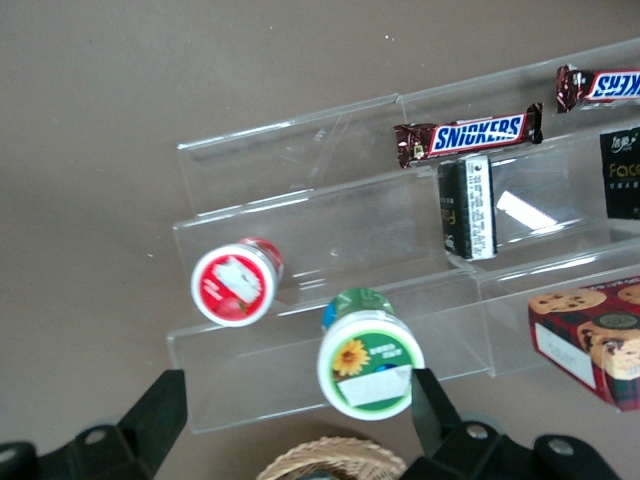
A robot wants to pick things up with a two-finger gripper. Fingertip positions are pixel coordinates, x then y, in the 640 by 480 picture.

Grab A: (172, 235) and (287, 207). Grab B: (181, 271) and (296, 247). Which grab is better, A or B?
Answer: B

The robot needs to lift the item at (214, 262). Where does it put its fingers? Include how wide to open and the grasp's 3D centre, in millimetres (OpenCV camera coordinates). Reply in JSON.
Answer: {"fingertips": [[199, 255], [283, 308]], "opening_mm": 72, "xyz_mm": [-61, 30, 283]}

